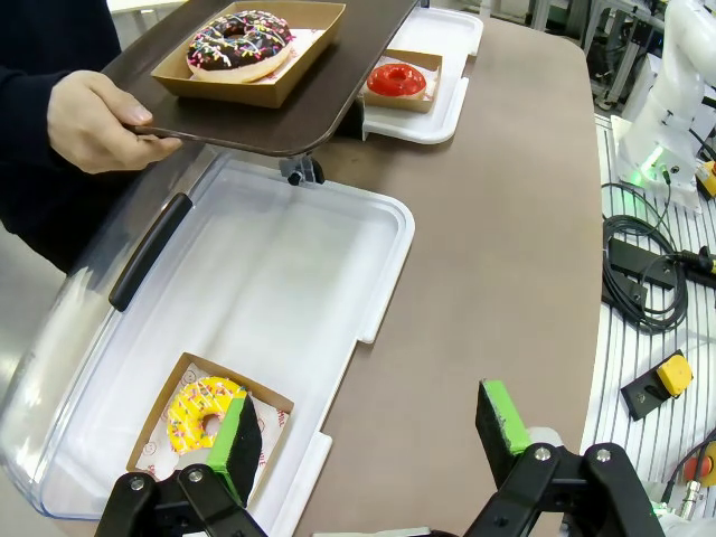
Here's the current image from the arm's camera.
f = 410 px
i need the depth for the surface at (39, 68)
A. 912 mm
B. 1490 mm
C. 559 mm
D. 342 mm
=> D
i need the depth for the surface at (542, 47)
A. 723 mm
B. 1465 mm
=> A
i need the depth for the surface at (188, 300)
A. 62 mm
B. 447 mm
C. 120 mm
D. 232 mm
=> B
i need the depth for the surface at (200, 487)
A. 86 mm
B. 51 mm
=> A
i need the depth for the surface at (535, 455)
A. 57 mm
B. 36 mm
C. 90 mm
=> C
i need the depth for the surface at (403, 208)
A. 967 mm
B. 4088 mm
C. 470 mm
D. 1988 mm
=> C
